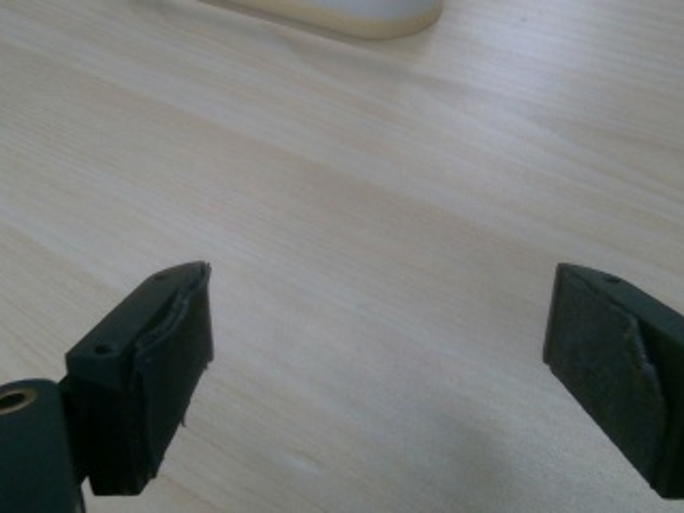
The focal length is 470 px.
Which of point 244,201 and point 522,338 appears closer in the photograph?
point 522,338

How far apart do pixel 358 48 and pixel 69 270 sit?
160 millimetres

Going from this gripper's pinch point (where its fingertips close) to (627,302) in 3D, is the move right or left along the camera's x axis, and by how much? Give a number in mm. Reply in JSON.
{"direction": "right", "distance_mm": 41}

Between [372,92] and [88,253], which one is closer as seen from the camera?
[88,253]

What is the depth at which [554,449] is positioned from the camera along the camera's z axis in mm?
125

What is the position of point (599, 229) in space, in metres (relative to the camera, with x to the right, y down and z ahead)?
(0.089, -0.009, 0.162)

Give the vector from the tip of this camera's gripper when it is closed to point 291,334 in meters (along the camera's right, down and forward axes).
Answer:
(-0.023, 0.018, 0.034)

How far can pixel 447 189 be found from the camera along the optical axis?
174 millimetres

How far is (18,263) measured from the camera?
0.165m

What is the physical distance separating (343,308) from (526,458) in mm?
67

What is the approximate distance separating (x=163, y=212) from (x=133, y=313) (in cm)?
10.9

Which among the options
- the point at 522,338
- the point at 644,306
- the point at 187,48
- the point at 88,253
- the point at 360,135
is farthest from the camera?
the point at 187,48

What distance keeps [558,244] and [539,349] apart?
0.040 metres

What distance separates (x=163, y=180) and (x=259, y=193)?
1.59 inches

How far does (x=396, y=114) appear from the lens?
7.76 inches

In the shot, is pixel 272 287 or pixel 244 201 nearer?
pixel 272 287

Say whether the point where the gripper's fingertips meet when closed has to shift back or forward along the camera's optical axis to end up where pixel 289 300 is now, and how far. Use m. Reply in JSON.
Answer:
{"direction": "forward", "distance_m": 0.041}

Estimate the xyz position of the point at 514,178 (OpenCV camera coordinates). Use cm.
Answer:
(6.5, -2.9, 17.5)

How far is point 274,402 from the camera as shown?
0.135m

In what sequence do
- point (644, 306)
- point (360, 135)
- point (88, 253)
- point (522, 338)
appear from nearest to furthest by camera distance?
point (644, 306)
point (522, 338)
point (88, 253)
point (360, 135)

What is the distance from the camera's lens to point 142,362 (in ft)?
0.216

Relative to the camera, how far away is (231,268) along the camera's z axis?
6.31 inches

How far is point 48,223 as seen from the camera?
0.175 meters

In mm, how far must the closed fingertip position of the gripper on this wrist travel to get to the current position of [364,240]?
53

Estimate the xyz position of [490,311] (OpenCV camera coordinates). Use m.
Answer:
(0.047, 0.017, 0.148)

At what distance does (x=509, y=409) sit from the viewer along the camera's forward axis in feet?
0.432

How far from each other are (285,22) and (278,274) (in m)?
0.149
